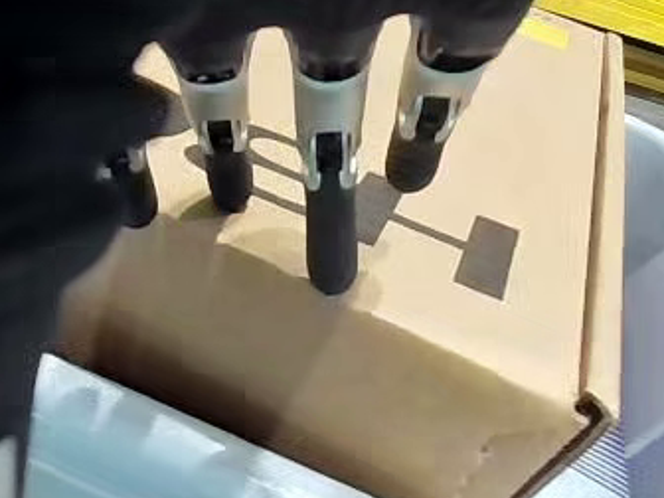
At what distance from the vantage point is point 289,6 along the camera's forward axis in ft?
0.276

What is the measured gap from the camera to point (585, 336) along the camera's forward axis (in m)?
0.195

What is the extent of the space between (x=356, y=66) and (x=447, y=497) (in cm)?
13.5

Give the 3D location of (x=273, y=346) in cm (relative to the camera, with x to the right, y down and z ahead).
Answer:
(-1.7, 2.9, 18.1)

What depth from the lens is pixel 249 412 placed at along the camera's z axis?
196 millimetres

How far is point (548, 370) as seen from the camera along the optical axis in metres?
0.179

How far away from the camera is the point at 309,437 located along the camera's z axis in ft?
0.633

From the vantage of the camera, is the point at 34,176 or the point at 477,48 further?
the point at 477,48

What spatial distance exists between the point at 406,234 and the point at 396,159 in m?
0.044

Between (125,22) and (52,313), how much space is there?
0.029 metres

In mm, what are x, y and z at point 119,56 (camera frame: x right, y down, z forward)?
(-20, -18, 59)

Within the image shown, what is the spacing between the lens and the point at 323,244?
0.508 feet

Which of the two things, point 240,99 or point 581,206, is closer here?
point 240,99

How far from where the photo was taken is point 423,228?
0.204 m

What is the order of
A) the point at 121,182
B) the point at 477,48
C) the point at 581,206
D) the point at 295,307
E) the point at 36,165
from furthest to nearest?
the point at 581,206 > the point at 295,307 > the point at 121,182 > the point at 477,48 > the point at 36,165

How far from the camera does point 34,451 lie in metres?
0.177

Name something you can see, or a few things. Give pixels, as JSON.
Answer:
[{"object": "cardboard box", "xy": [404, 319]}]

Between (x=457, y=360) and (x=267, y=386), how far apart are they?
0.056m
